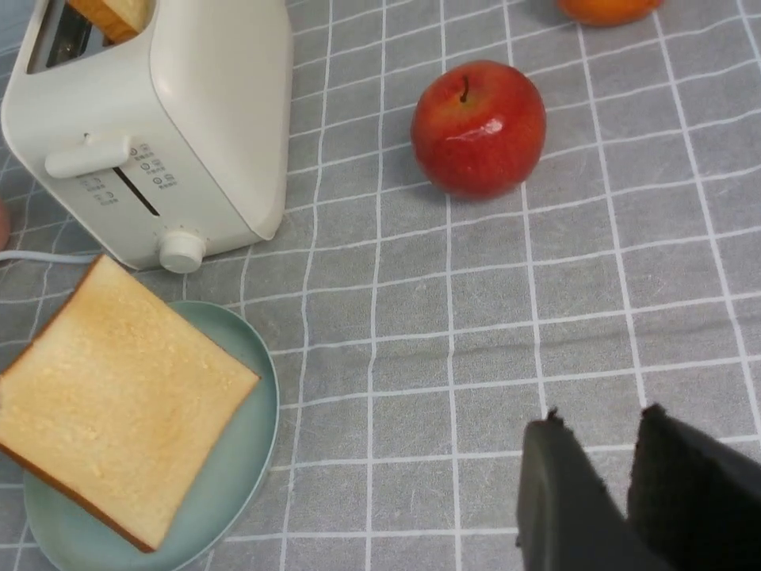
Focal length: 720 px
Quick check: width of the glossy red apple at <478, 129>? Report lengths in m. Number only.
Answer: 0.08
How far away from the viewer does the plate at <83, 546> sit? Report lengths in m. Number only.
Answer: 0.45
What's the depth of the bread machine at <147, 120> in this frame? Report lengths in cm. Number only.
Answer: 41
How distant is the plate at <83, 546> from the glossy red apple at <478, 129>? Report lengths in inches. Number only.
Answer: 14
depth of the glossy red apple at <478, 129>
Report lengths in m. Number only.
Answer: 0.43
